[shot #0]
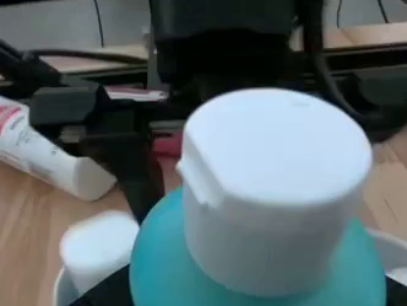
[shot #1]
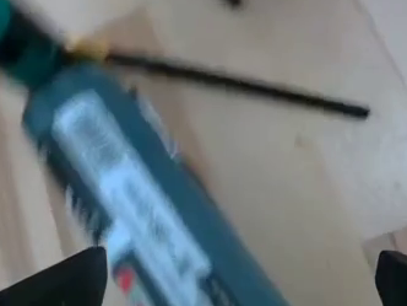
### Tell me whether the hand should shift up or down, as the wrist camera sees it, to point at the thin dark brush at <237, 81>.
up

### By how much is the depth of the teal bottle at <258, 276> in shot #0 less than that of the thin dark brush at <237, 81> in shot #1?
5.0 inches

